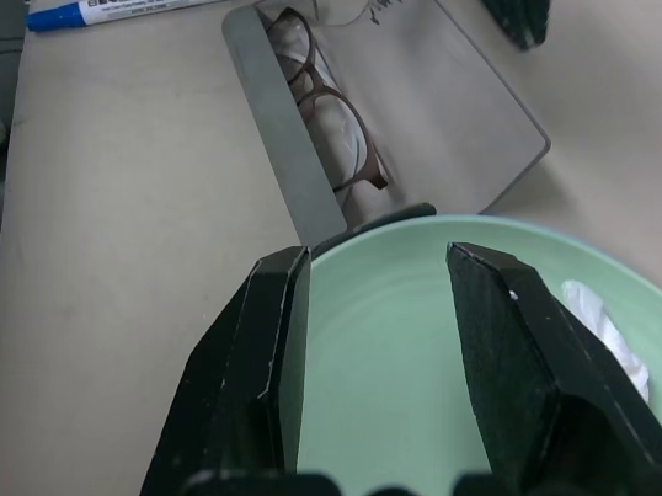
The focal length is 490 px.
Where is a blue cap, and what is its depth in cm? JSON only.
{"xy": [67, 15], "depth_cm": 24.9}
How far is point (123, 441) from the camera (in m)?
0.157
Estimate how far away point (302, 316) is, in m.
0.085
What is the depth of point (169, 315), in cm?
18.0
